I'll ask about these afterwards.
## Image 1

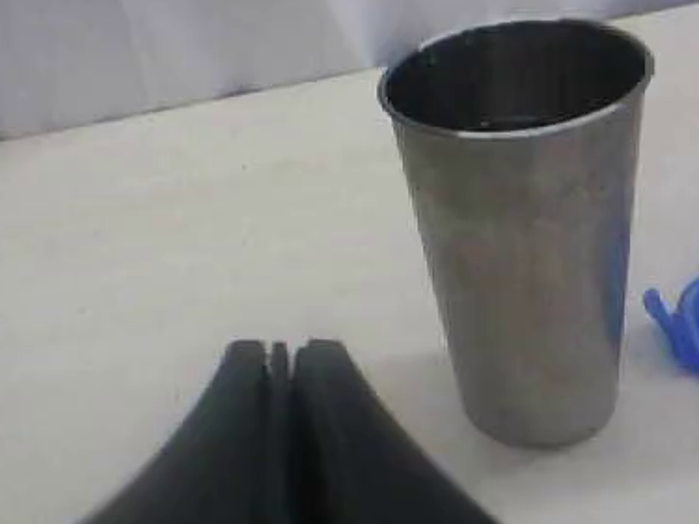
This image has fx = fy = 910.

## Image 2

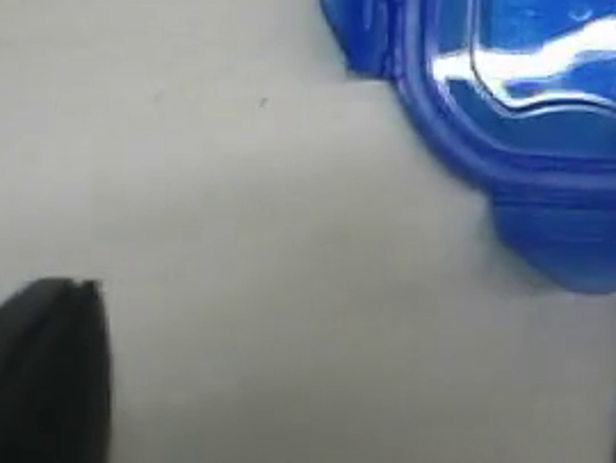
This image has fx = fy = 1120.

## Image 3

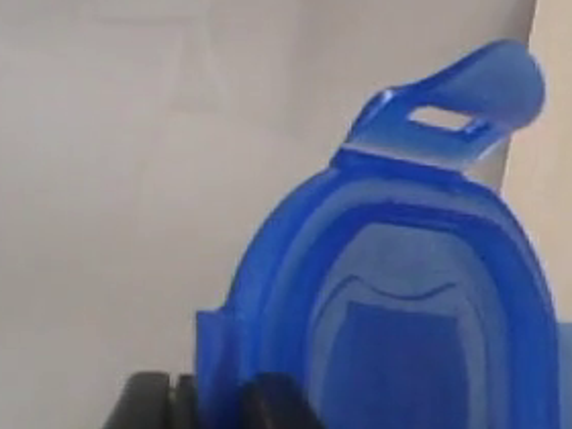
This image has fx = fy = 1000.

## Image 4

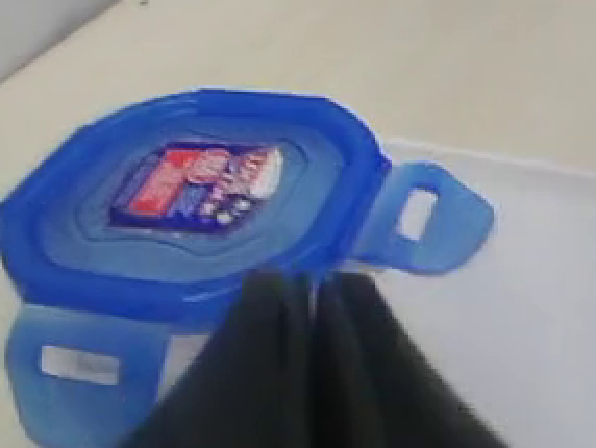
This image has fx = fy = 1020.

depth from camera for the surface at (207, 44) Roughly 0.676 m.
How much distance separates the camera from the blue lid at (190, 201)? Estimated at 0.227 m.
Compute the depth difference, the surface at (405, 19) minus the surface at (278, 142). The surface at (405, 19) is farther by 0.422 m.
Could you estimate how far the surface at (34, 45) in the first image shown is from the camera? Around 0.638 m.
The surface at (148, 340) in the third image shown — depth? 0.488 m or so.
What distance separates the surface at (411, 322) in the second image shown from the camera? Looks like 0.238 m.
